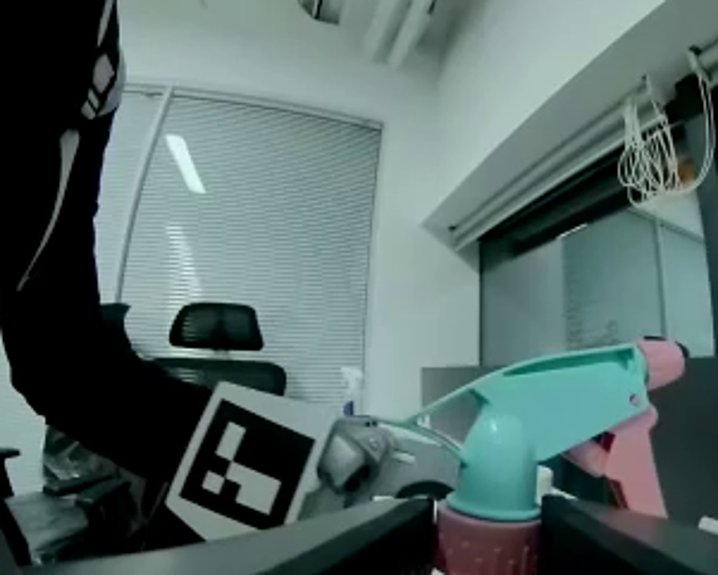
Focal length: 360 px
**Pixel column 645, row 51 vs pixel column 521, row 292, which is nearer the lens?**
Pixel column 645, row 51 is closest.

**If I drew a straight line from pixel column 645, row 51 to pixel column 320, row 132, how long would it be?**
About 1.41 m, straight-line.

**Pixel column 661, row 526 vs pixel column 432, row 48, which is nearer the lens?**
It's pixel column 661, row 526.

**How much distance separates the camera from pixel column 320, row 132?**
Close to 1.76 m.

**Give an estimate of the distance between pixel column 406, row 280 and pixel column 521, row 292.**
Around 0.58 m.

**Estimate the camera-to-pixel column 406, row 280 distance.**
I'd say 1.70 m.

